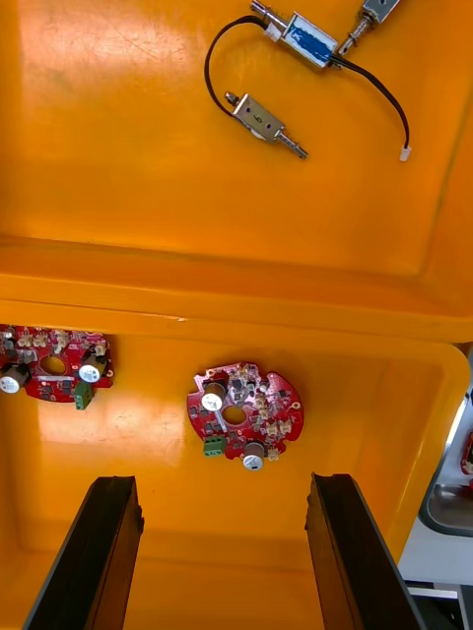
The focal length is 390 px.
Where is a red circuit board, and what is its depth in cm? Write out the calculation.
Pixel: (271, 409)
Edge pixels: (187, 411), (303, 411)
Apparent size = 303 - 187 = 116 px
True size: about 9.0 cm
Depth = focal length * true size / apparent size = 390 * 9.0 / 116 = 30.3 cm
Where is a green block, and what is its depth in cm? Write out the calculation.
Pixel: (216, 445)
Edge pixels: (204, 446), (225, 446)
Apparent size = 225 - 204 = 21 px
True size: about 1.7 cm
Depth = focal length * true size / apparent size = 390 * 1.7 / 21 = 31.6 cm
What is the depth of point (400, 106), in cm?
21.9
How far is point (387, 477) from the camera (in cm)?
27.9
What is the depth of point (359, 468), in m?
0.325
